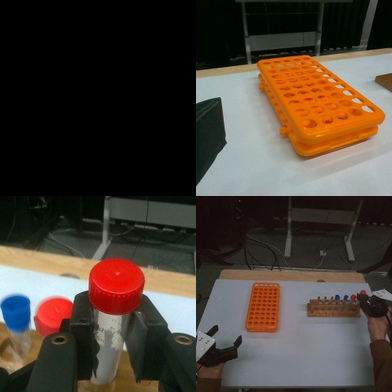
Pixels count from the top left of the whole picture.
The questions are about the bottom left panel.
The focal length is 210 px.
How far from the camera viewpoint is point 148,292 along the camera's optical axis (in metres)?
0.324

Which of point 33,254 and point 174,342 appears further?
point 33,254

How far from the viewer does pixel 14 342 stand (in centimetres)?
12.6

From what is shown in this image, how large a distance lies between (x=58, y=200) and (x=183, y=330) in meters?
2.009

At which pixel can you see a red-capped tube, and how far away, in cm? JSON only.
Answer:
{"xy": [115, 321], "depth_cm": 8.1}

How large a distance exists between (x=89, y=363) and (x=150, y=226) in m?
2.140

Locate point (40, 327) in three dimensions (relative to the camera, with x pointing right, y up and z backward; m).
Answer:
(-0.024, -0.014, -0.084)

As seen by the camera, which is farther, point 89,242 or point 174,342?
point 89,242

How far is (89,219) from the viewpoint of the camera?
2126 millimetres

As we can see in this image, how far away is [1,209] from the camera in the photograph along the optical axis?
1.365 meters

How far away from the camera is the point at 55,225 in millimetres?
2060

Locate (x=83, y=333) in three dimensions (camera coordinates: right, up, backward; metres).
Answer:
(-0.005, -0.014, -0.074)

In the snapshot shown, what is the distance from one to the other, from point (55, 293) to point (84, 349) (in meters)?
0.243

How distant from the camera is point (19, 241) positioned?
155.5 centimetres

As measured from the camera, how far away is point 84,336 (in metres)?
0.075

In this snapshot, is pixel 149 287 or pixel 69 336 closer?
pixel 69 336

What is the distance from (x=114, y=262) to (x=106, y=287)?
0.048 feet

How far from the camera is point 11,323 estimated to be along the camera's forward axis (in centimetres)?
11.2
